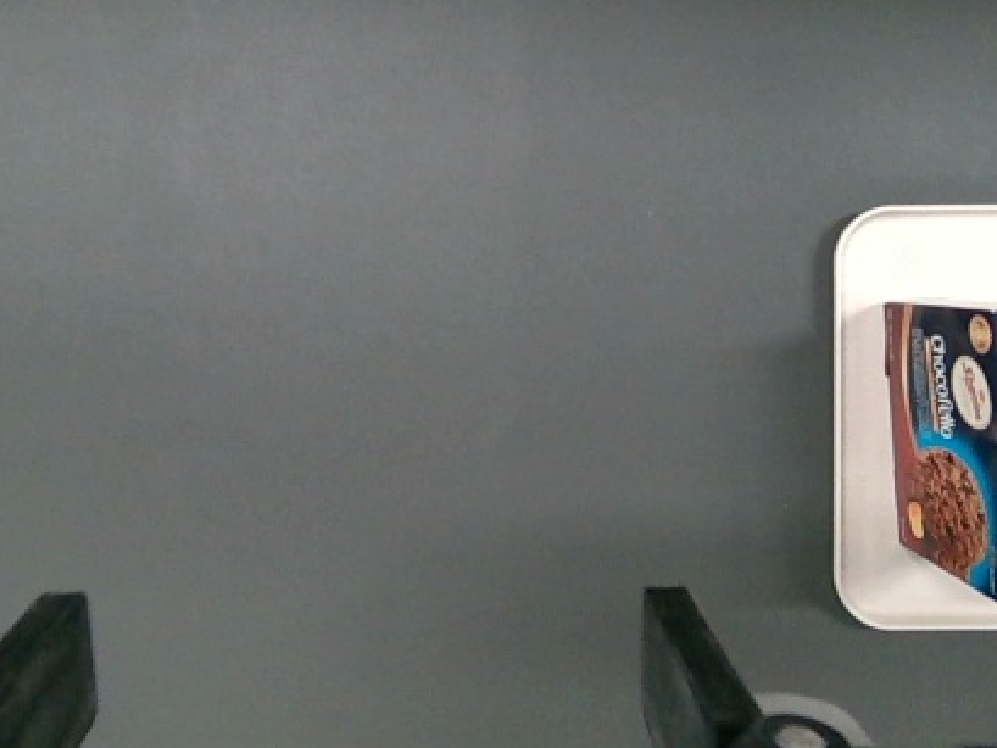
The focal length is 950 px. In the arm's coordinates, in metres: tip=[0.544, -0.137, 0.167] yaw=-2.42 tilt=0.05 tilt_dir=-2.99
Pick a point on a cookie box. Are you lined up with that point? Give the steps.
Cookie box: pixel (995, 456)
Where the gripper would land: (374, 280)
Error right in the picture: about 0.225 m
Error up in the picture: about -0.047 m
Picture right, in the arm's axes = (cos(yaw), sin(yaw)) = (cos(-2.42), sin(-2.42)) = (-0.751, -0.661)
Picture up, in the arm's axes = (-sin(yaw), cos(yaw)) = (0.661, -0.751)
Move = error right * picture right + error up * picture up = 0.225 * (-0.751, -0.661) + (-0.047) * (0.661, -0.751) = (-0.200, -0.113) m
Goal = tip + move = (0.544, -0.137) + (-0.200, -0.113) = (0.344, -0.250) m
Distance to move = sqrt((-0.200)^2 + (-0.113)^2) = 0.230 m
Lined up (within 0.02 m)? 0.230 >= 0.02, so no
